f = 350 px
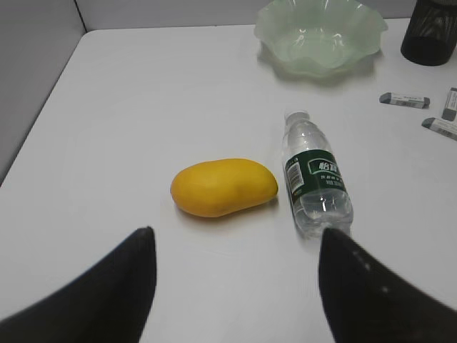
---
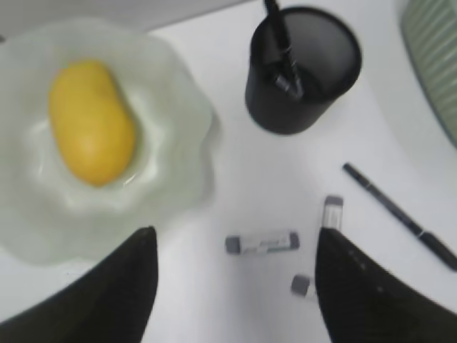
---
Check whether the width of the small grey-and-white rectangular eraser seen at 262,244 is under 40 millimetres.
yes

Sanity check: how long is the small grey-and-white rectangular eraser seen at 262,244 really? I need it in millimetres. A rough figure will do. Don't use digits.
sixty-seven millimetres

